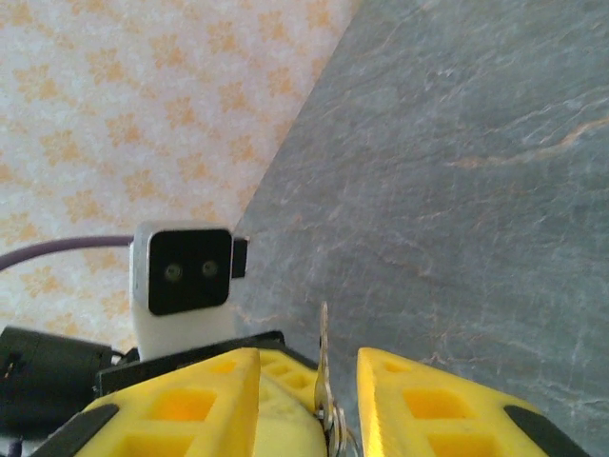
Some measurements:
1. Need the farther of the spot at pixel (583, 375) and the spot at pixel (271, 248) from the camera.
The spot at pixel (271, 248).
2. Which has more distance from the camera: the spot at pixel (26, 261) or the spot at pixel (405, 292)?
The spot at pixel (26, 261).
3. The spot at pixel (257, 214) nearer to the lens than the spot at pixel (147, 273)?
Nope.
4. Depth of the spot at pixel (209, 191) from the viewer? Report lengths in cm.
Approx. 68.5 centimetres.
